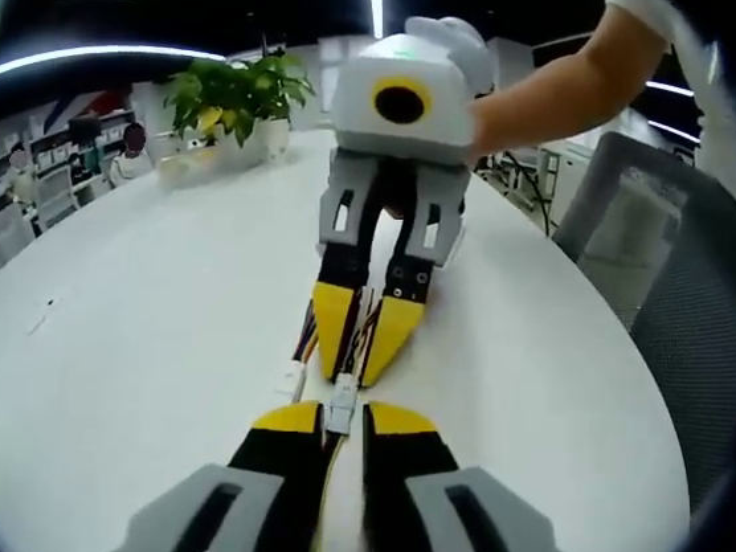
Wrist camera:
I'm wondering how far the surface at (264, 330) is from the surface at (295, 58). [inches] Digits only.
26.6
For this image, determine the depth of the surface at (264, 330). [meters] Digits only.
0.166
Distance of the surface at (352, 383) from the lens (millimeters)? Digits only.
129
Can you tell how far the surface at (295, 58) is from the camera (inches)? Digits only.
20.3
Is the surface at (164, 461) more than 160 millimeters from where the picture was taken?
no
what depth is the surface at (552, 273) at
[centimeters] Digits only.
23.1
